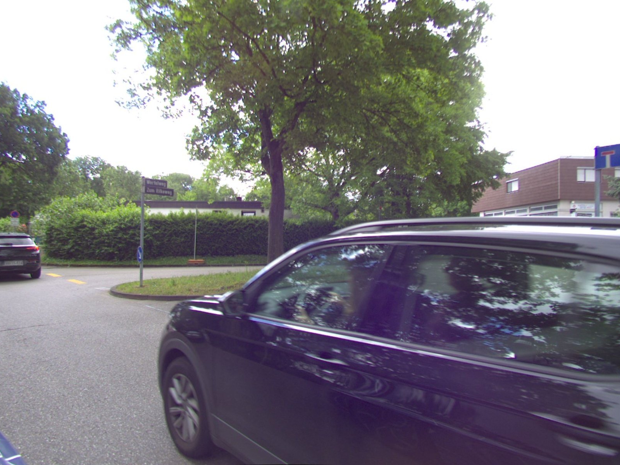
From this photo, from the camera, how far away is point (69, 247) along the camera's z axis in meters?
19.7

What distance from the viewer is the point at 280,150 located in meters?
12.6

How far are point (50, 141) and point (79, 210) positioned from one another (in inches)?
1092

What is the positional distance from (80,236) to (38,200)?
2728cm

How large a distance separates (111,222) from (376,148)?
14.1m

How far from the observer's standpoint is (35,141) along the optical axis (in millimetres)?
41233

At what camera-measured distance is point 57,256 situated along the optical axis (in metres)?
20.2

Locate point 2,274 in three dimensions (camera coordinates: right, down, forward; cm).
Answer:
(-960, 128, 1156)

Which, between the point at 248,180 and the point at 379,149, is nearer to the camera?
the point at 379,149

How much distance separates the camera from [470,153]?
81.5 feet

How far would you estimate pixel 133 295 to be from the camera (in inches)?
353

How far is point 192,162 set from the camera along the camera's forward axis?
16.9m

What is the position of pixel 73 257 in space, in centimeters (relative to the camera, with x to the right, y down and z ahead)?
(-1269, 128, 2003)

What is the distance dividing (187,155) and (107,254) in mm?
7191

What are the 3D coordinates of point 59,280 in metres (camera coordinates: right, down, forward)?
(-8.60, 1.61, 12.81)

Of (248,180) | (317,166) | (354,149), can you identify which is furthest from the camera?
(248,180)

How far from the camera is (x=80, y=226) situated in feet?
64.9

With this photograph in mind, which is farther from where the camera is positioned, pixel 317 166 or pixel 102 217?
pixel 317 166

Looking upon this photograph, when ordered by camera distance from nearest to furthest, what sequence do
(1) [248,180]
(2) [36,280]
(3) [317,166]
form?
(2) [36,280], (3) [317,166], (1) [248,180]

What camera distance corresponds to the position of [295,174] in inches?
739

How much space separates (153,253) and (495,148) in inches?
1018

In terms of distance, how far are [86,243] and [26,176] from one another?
41457 millimetres

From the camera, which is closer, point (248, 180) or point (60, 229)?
point (60, 229)
